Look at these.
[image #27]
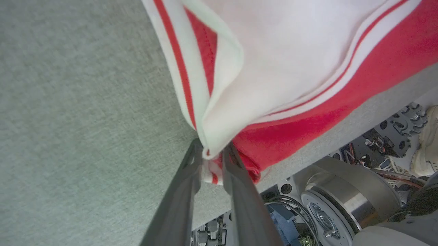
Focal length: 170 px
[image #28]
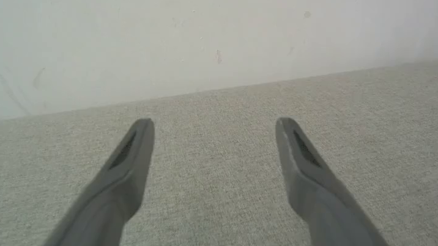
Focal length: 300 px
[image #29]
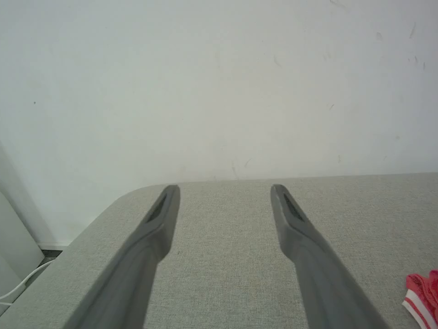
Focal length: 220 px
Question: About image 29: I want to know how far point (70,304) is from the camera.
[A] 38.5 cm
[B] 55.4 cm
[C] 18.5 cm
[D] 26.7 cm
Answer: [D] 26.7 cm

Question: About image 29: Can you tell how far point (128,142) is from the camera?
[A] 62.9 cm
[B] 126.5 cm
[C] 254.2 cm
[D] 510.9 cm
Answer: [A] 62.9 cm

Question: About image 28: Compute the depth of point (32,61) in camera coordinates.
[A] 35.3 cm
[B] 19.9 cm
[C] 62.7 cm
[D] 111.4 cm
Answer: [A] 35.3 cm

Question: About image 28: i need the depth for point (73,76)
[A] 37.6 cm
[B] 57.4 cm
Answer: [A] 37.6 cm

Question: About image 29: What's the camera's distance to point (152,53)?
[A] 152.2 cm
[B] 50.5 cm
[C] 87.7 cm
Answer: [B] 50.5 cm

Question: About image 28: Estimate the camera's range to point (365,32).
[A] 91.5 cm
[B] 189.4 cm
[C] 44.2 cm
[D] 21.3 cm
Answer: [C] 44.2 cm

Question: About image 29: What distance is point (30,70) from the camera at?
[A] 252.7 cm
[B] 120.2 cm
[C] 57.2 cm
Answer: [C] 57.2 cm

